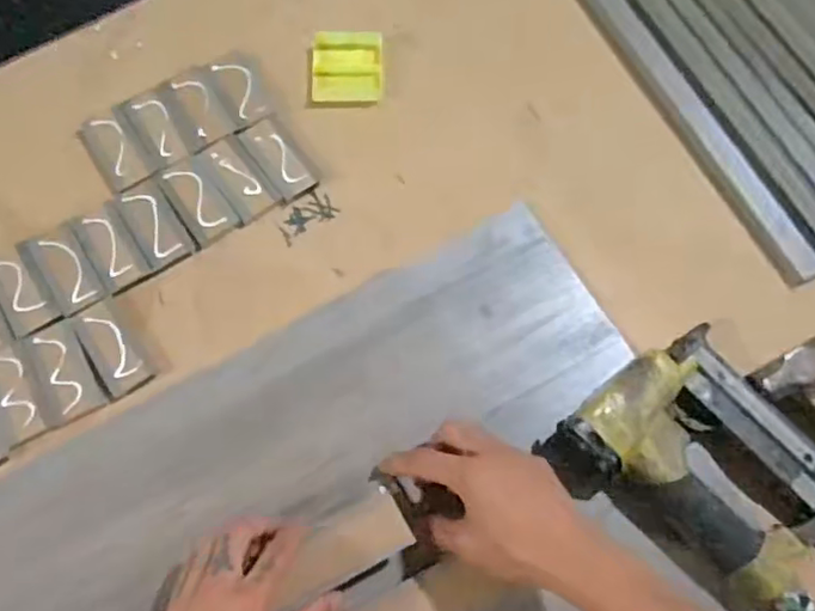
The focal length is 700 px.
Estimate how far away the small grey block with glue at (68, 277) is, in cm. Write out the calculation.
Edges: (42, 235), (86, 307)
Actual size ≈ 7.1 cm
Size in pixels = sqrt((86 - 42)^2 + (307 - 235)^2) = 84 px
Distance = focal length * actual size / size in pixels = 700 * 7.1 / 84 = 59.2 cm
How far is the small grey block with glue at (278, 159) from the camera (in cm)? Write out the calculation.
Edges: (254, 124), (304, 193)
Actual size ≈ 7.5 cm
Size in pixels = sqrt((304 - 254)^2 + (193 - 124)^2) = 85 px
Distance = focal length * actual size / size in pixels = 700 * 7.5 / 85 = 61.8 cm
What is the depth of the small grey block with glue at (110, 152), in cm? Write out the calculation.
Edges: (93, 118), (132, 186)
Actual size ≈ 7.1 cm
Size in pixels = sqrt((132 - 93)^2 + (186 - 118)^2) = 78 px
Distance = focal length * actual size / size in pixels = 700 * 7.1 / 78 = 63.7 cm
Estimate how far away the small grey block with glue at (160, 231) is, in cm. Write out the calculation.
Edges: (132, 187), (176, 262)
Actual size ≈ 7.4 cm
Size in pixels = sqrt((176 - 132)^2 + (262 - 187)^2) = 87 px
Distance = focal length * actual size / size in pixels = 700 * 7.4 / 87 = 59.5 cm
